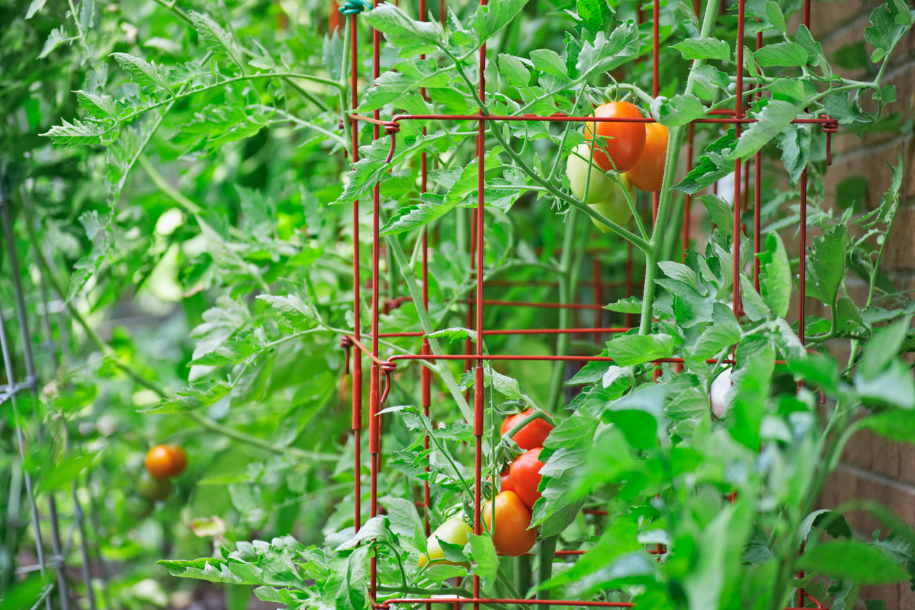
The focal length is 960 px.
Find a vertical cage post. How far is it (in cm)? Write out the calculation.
Pixel: (357, 287)
Edge pixels: (353, 13), (357, 529)
Span in the image = sqrt((357 - 353)^2 + (529 - 13)^2) = 516 px
Real span: about 45.0 cm
Distance from the camera = focal length * real span / span in the image = 960 * 45.0 / 516 = 83.7 cm
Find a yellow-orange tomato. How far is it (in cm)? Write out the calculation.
Pixel: (618, 136)
Edge pixels: (616, 101), (619, 171)
Span in the image = sqrt((619 - 616)^2 + (171 - 101)^2) = 70 px
Real span: about 5.7 cm
Distance from the camera = focal length * real span / span in the image = 960 * 5.7 / 70 = 78.2 cm
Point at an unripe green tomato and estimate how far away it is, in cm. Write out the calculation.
Pixel: (615, 205)
Edge pixels: (600, 230), (629, 181)
Span in the image = sqrt((629 - 600)^2 + (230 - 181)^2) = 57 px
Real span: about 4.9 cm
Distance from the camera = focal length * real span / span in the image = 960 * 4.9 / 57 = 82.5 cm
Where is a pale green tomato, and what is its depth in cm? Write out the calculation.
Pixel: (583, 179)
Edge pixels: (573, 151), (600, 201)
Span in the image = sqrt((600 - 573)^2 + (201 - 151)^2) = 57 px
Real span: about 4.8 cm
Distance from the camera = focal length * real span / span in the image = 960 * 4.8 / 57 = 80.8 cm
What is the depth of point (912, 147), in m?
0.962
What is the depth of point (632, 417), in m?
0.541
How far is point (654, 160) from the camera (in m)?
0.823
